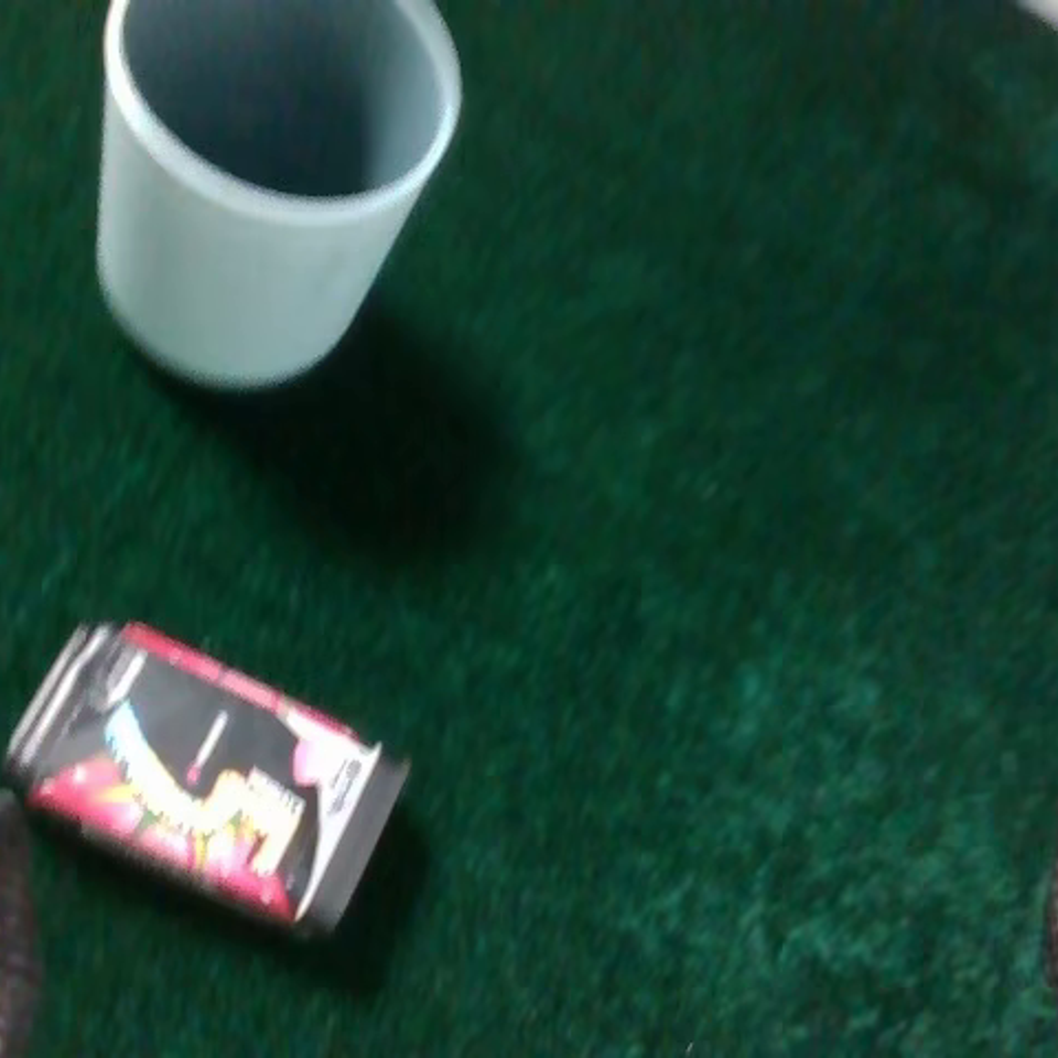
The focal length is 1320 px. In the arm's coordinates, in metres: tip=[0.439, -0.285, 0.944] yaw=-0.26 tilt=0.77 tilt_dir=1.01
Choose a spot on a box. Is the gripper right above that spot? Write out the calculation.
Box: at (208, 772)
Spot straight below the gripper: (268, 955)
Gap right in the image ≈ -0.020 m
Gap up in the image ≈ 0.036 m
Image right, in the arm's axes = (cos(yaw), sin(yaw)) = (cos(-0.26), sin(-0.26)) = (0.966, -0.257)
Image up, in the arm's axes = (-sin(yaw), cos(yaw)) = (0.257, 0.966)
Move = gap right × image right + gap up × image up = -0.020 × (0.966, -0.257) + 0.036 × (0.257, 0.966) = (-0.010, 0.040) m
Target = tip + move = (0.439, -0.285) + (-0.010, 0.040) = (0.429, -0.245) m
Distance to move = √((-0.010)² + 0.040²) = 0.041 m
Lined up (within 0.02 m)? 0.041 ≥ 0.02, so no
